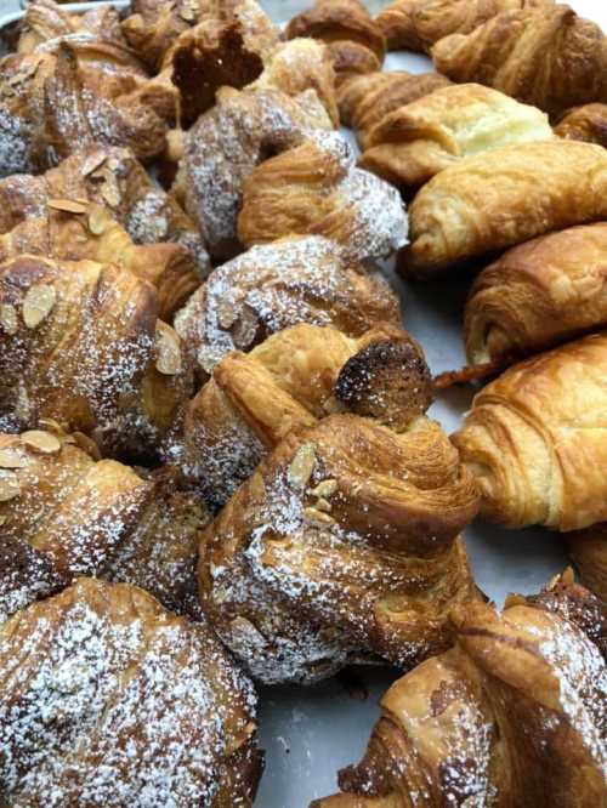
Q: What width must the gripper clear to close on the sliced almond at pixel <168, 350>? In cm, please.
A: About 1.0 cm.
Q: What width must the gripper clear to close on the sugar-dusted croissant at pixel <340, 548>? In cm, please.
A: About 10.5 cm.
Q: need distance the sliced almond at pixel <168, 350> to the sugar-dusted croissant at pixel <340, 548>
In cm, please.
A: About 11.9 cm.
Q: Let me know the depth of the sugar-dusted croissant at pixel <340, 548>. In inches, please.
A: About 16.9 in.
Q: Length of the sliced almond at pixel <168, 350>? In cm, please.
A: About 2.1 cm.
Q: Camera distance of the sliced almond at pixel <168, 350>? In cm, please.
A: About 49.4 cm.
